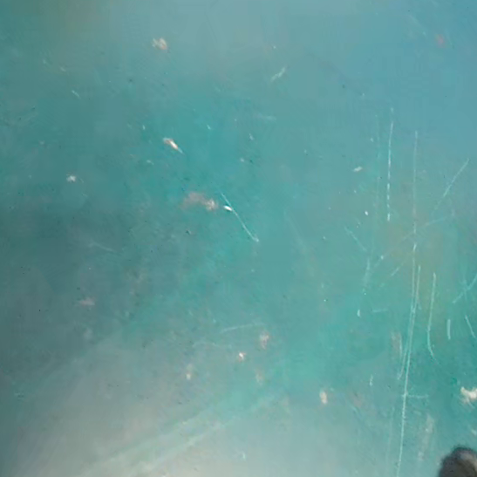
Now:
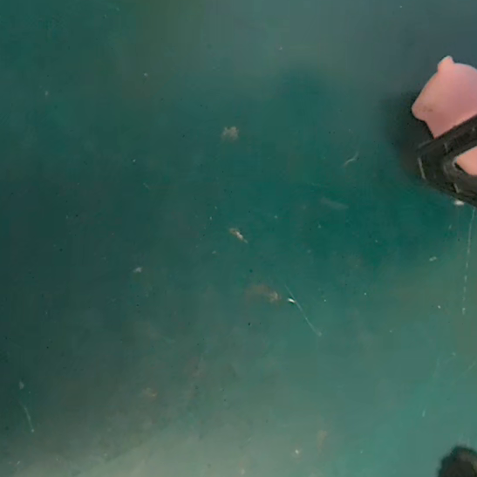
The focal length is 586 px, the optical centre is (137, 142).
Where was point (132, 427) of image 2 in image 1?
[72, 338]
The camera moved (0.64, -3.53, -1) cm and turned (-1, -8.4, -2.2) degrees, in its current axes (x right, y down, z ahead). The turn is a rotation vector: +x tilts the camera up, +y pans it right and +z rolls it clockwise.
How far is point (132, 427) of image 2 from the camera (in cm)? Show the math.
In image 1: (72, 338)
Lens distortion: small, but non-square pixels can throw off triangulation
Estimated depth ≈ 19.8 cm
